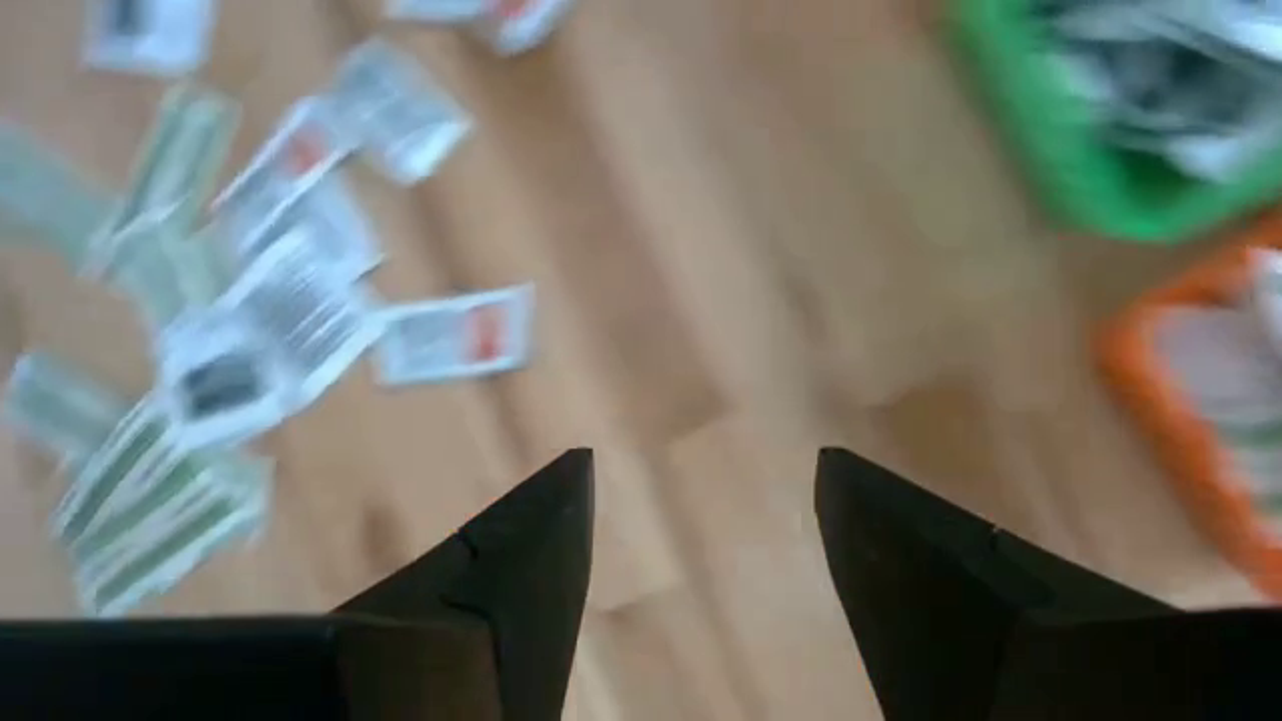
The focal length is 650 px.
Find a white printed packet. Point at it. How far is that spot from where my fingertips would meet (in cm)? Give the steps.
Where the fingertips would meet: pixel (714, 470), depth ≈ 10.9 cm
White printed packet: pixel (455, 337), depth ≈ 25.7 cm
Forward = object depth − fingertip depth = 25.7 − 10.9 = 14.8 cm
Right of the fingertips ≈ -8.8 cm
Down from the fingertips ≈ -2.7 cm
Distance = √(forward² + right² + down²) = √(14.8² + (-8.8)² + (-2.7)²) = 17.4 cm
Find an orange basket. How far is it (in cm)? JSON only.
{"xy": [1212, 283], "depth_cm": 18.3}
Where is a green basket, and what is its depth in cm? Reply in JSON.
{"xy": [1114, 189], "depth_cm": 19.5}
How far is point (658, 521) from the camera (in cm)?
24.3
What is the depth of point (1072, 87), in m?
0.194
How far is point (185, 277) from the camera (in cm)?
27.7
